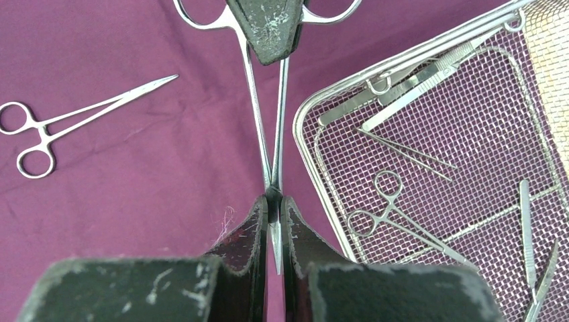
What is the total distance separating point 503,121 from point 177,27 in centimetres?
31.8

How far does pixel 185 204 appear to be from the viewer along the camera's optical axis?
0.875 ft

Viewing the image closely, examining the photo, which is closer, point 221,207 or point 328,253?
point 328,253

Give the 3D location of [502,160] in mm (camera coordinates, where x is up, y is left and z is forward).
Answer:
(2, -216, 284)

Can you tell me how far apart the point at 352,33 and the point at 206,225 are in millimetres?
222

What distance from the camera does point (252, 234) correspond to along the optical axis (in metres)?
0.094

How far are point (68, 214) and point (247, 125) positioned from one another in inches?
7.12

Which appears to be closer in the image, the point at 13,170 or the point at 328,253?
the point at 328,253

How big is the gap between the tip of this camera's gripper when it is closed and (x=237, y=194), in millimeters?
126

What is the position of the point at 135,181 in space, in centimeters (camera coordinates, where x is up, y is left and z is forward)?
(-1.7, 13.5, 26.2)

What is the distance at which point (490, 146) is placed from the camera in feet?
0.913

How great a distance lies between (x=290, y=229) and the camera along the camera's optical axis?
101 mm

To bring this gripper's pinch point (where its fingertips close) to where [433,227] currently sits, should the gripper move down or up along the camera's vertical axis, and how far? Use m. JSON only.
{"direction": "down", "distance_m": 0.043}

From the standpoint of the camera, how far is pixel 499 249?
0.288 metres

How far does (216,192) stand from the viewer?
0.878 ft

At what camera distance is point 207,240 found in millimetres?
270

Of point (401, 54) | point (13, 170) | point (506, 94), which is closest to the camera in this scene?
point (401, 54)

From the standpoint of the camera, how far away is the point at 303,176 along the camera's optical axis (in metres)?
0.271

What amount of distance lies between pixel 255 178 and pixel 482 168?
8.66 inches

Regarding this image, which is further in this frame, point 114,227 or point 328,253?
point 114,227

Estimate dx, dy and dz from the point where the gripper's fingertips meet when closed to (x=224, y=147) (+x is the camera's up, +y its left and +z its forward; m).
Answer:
(0.035, 0.051, 0.116)

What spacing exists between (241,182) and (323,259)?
200 mm

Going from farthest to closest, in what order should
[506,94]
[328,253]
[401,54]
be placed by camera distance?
[506,94] > [401,54] > [328,253]

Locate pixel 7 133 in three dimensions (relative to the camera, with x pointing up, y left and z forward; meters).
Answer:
(0.026, 0.242, 0.250)

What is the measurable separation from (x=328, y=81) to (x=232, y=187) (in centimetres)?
13.1

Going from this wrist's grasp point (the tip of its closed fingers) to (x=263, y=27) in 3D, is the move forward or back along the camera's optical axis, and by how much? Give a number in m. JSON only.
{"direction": "back", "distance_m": 0.044}

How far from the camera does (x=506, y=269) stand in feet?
0.948
